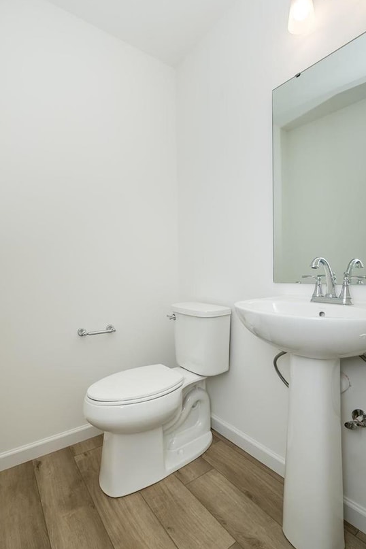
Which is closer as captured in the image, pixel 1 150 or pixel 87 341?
pixel 1 150

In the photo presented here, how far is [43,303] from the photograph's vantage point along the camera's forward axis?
147cm

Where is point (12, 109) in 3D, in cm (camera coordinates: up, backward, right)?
(82, -139, -85)

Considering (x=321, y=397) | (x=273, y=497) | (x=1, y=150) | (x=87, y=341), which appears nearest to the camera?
(x=321, y=397)

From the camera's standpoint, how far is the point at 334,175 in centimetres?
112

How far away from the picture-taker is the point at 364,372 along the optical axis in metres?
0.99

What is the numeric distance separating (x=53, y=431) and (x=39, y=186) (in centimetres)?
133

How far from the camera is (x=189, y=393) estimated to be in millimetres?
1496

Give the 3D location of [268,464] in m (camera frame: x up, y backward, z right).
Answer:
(-0.94, -1.33, 0.42)

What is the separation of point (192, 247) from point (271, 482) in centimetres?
132

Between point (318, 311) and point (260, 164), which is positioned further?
point (260, 164)

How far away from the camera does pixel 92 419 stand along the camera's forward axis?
1130 mm

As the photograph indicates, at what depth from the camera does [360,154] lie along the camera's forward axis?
3.42 ft

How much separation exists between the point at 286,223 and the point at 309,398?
0.75 meters

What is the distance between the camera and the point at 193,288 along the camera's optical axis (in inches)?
71.7

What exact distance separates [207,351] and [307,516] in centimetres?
74

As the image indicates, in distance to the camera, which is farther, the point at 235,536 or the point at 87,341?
the point at 87,341

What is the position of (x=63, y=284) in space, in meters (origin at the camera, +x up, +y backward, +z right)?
(-0.06, -1.53, -0.66)

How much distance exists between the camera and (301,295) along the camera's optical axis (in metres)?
1.19

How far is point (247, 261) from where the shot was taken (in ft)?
4.72

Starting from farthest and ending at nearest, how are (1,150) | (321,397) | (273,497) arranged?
(1,150)
(273,497)
(321,397)

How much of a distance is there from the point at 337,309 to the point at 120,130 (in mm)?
1578

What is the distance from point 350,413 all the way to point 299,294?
488 millimetres
